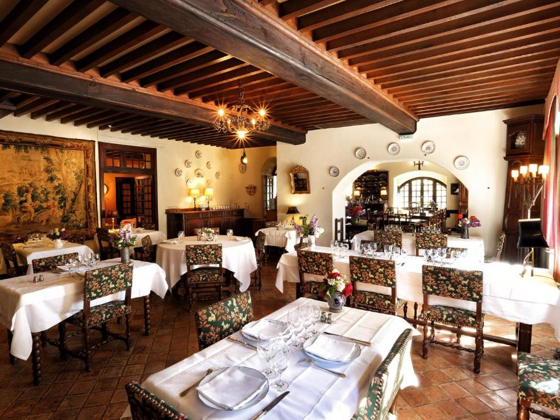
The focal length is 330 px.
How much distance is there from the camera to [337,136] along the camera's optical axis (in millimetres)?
7966

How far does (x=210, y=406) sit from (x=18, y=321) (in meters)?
2.41

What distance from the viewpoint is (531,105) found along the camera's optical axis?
602 centimetres

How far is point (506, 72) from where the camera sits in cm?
436

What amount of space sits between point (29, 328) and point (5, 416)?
665 millimetres

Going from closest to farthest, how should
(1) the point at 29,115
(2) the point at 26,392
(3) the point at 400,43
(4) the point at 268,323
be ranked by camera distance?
1. (4) the point at 268,323
2. (2) the point at 26,392
3. (3) the point at 400,43
4. (1) the point at 29,115

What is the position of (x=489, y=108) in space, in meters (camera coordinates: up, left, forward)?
(1.91, -3.92, 6.30)

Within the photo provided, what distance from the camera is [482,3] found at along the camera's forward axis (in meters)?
2.67

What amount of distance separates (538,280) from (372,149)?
15.8ft

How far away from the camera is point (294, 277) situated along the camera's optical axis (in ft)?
14.3

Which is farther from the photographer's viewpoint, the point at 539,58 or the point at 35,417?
the point at 539,58

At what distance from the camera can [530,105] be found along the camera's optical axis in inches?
237

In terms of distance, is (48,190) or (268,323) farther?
(48,190)

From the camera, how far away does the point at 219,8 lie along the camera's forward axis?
2265mm

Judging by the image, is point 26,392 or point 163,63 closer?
point 26,392

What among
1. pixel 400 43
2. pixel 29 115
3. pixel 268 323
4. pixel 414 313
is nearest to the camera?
pixel 268 323

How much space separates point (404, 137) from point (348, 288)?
5.68m

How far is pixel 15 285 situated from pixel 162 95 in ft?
10.3

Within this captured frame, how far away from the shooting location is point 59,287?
3023mm

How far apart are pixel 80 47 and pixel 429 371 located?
4.61m

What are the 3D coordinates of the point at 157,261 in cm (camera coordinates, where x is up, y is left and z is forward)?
(-83, 199, 524)

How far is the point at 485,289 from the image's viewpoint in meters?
3.18

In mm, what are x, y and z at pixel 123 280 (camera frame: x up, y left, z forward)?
(-725, 1602, 3307)
